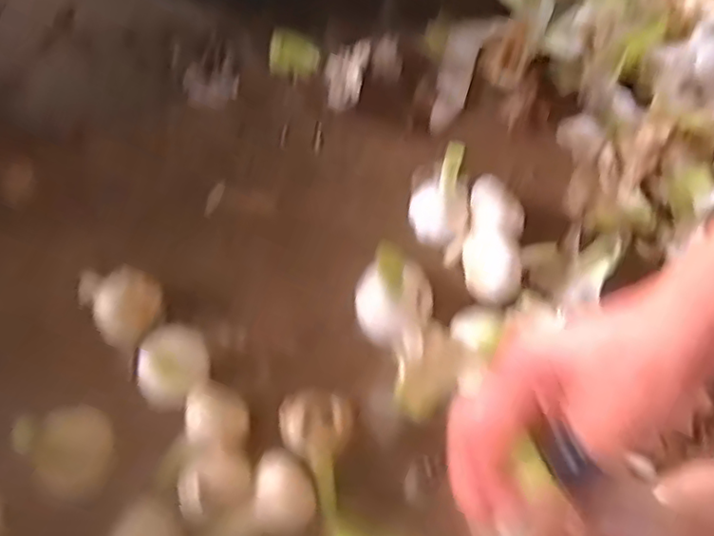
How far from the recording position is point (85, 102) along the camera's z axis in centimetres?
49.7

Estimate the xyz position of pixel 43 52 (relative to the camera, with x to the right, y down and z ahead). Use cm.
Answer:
(-24.3, -16.7, 50.8)

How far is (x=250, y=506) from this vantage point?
0.381 metres

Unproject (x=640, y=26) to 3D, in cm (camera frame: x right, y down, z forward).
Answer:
(20.8, -17.8, 45.2)

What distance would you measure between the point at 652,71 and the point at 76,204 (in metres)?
0.438

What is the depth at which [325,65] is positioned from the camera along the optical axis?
1.615 ft

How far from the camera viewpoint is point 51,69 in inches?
19.77

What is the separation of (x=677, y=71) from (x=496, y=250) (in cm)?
19.1

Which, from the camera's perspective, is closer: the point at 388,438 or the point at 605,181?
the point at 388,438

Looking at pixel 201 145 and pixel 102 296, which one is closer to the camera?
pixel 102 296

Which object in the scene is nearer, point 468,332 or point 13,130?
point 468,332

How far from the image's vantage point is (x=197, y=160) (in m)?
0.503

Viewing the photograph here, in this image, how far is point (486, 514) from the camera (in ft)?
0.895

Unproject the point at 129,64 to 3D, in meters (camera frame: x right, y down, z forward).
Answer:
(-0.175, -0.157, 0.501)

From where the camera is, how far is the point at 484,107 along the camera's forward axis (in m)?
0.492

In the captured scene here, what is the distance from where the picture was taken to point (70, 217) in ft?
1.588

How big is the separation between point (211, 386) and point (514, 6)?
38.0cm

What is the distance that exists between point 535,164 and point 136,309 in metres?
0.306

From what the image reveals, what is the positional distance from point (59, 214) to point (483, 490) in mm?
372

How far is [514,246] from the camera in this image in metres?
0.425

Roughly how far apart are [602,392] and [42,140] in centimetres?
44.2
